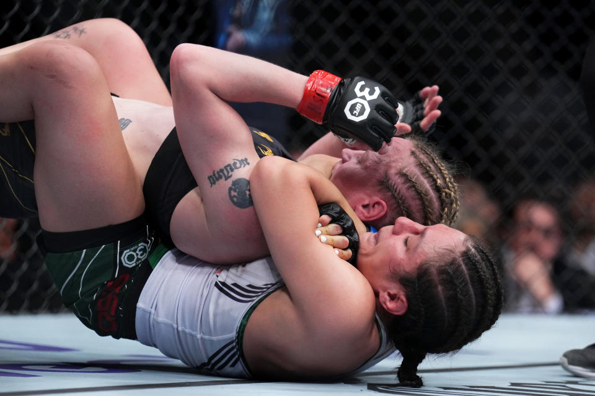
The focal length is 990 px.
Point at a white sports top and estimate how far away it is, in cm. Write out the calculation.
Pixel: (210, 312)
Opposite edges: (139, 301), (392, 346)
Size in pixels = sqrt((392 - 139)^2 + (346 - 301)^2) = 257 px
Physical size: about 39.8 cm
Distance from the camera = focal length * physical size / size in pixels = 990 * 39.8 / 257 = 153.3 cm
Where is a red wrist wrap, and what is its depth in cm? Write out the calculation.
Pixel: (317, 94)
Opposite edges: (307, 117), (326, 72)
Size in pixels = sqrt((326 - 307)^2 + (117 - 72)^2) = 49 px
Physical size: about 7.5 cm
Distance from the camera = focal length * physical size / size in pixels = 990 * 7.5 / 49 = 151.5 cm
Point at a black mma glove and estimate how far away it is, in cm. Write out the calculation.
Pixel: (350, 108)
Opposite edges: (304, 88), (396, 129)
Size in pixels = sqrt((396 - 304)^2 + (129 - 88)^2) = 101 px
Physical size: about 15.2 cm
Distance from the camera = focal length * physical size / size in pixels = 990 * 15.2 / 101 = 149.0 cm
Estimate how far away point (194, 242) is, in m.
1.56
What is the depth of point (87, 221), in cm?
152.8
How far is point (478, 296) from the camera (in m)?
1.46
